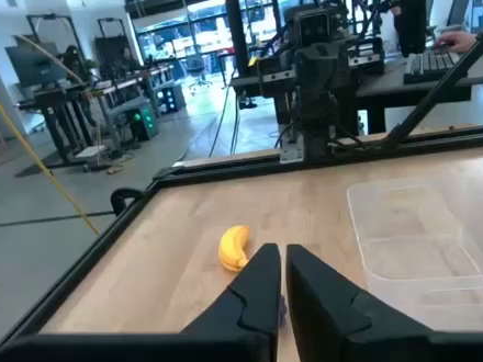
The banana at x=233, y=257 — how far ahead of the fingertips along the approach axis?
12.2 in

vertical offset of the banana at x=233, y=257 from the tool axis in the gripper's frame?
down by 6.7 in

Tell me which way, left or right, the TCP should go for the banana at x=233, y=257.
left

